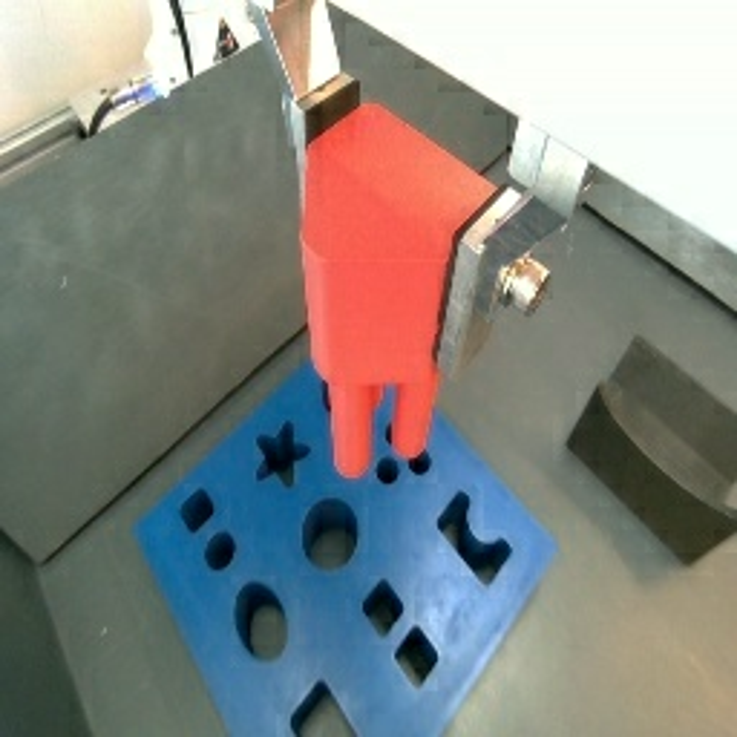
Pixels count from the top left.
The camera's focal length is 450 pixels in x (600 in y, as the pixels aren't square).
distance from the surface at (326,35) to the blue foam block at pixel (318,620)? Approximately 27 cm
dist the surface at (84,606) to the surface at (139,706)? Approximately 8 cm
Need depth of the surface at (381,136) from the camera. Approximately 14 cm
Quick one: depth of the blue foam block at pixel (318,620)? Approximately 31 cm
